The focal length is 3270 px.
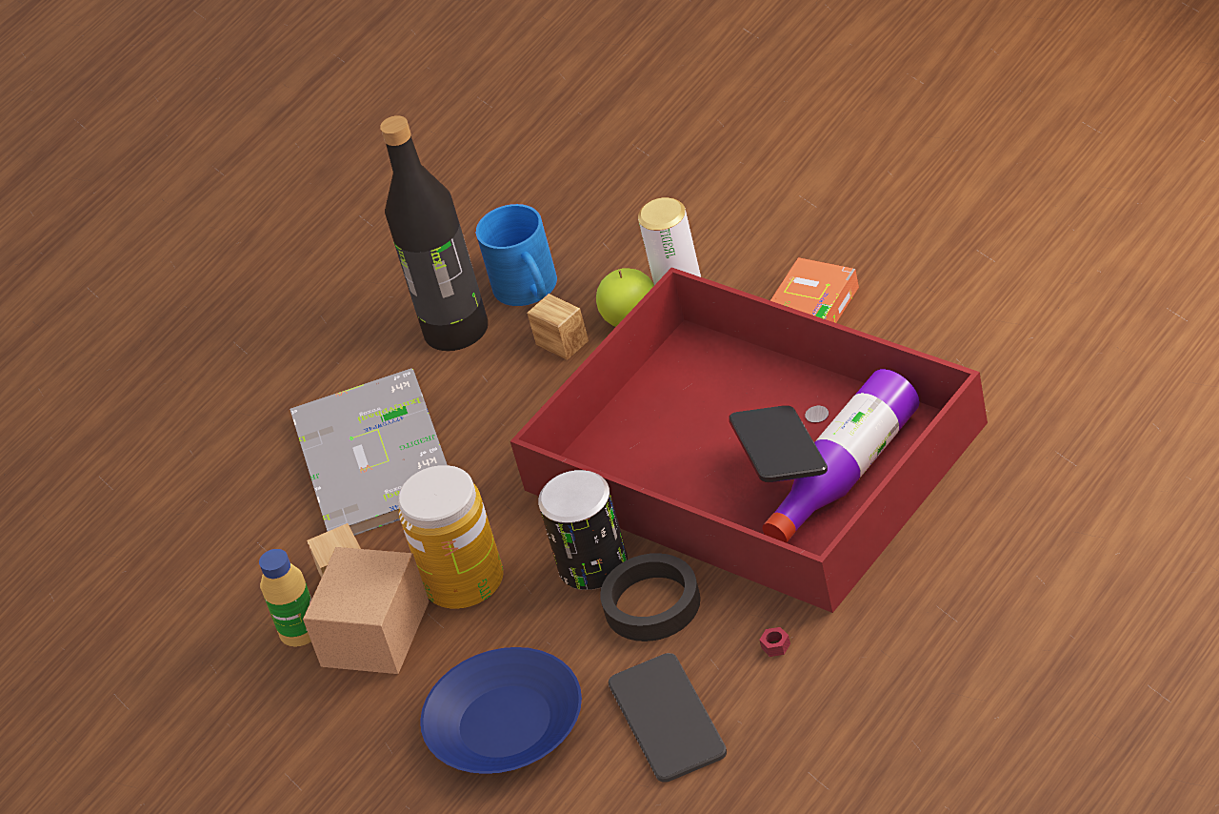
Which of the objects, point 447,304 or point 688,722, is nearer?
point 688,722

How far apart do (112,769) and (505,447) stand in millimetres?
561

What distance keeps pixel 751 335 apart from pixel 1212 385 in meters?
0.509

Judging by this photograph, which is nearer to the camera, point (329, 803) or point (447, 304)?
point (329, 803)

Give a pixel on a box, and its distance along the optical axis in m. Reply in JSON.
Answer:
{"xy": [366, 610], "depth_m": 3.330}

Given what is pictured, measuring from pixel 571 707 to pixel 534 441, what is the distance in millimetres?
357

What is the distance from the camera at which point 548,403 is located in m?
3.501

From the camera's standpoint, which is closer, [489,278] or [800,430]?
[800,430]

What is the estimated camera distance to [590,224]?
3.820 m

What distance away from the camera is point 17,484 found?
3686mm

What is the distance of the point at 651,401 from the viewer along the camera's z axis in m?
3.579

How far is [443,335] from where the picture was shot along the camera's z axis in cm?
369.2

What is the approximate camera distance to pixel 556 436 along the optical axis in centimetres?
352.8

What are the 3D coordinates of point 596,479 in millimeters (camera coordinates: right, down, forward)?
(-13, 75, 3352)

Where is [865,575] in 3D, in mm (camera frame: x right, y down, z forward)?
(261, 171, 3336)

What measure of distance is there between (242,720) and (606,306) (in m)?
0.638

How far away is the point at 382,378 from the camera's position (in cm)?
367.0

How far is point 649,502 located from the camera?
11.095ft
